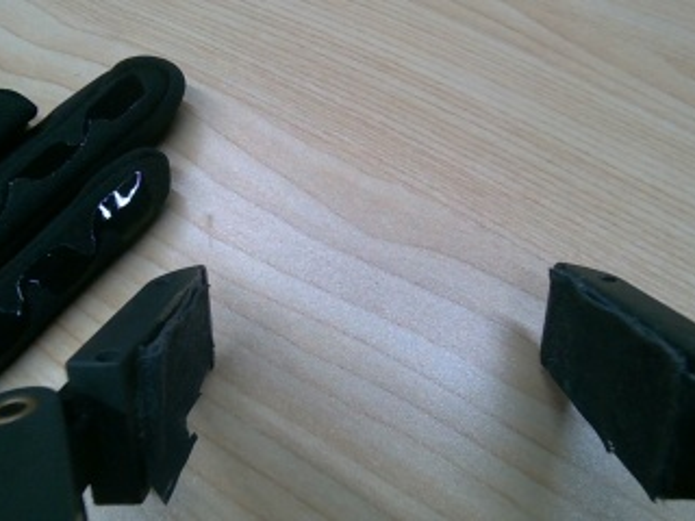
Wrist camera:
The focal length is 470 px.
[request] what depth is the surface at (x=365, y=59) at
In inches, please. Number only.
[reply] 6.2
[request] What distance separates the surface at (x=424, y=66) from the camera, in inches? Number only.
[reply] 6.1
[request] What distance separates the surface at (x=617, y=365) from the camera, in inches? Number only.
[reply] 2.8
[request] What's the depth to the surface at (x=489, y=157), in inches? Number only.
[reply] 5.4
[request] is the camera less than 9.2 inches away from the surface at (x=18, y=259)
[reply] yes
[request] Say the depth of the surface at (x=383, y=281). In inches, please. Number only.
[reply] 4.6
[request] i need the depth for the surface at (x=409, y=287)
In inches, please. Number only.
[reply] 4.5
